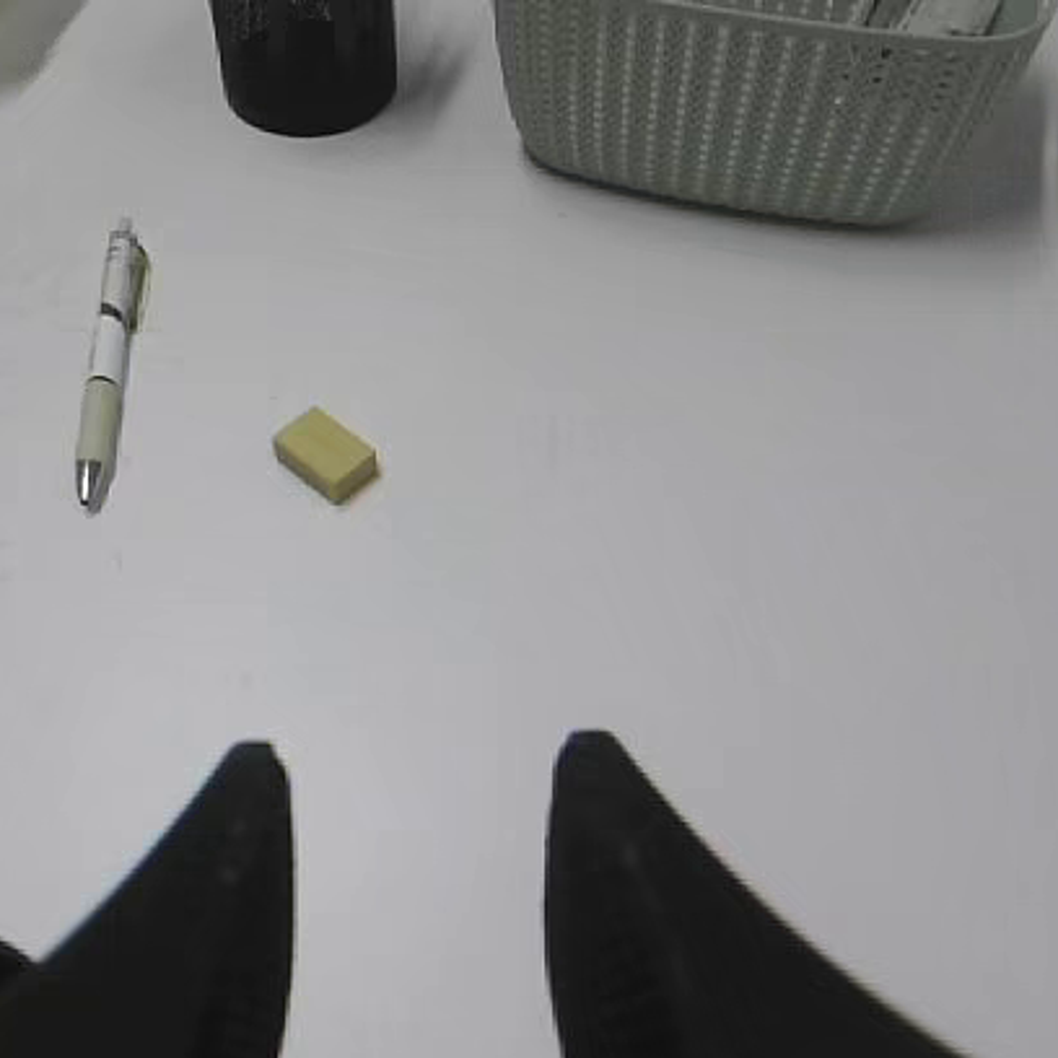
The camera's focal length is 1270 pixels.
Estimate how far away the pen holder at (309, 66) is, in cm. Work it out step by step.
Physical span ≈ 7.2 cm
Edges: (221, 68), (395, 68)
Apparent span = 395 - 221 = 174 px
Depth = focal length * physical span / apparent span = 1270 * 7.2 / 174 = 52.6 cm
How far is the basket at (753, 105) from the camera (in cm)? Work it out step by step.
Physical span ≈ 16.9 cm
Edges: (514, 112), (989, 112)
Apparent span = 989 - 514 = 475 px
Depth = focal length * physical span / apparent span = 1270 * 16.9 / 475 = 45.2 cm
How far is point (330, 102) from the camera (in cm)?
52.5
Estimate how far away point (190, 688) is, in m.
0.377
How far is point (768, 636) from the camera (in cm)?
38.1
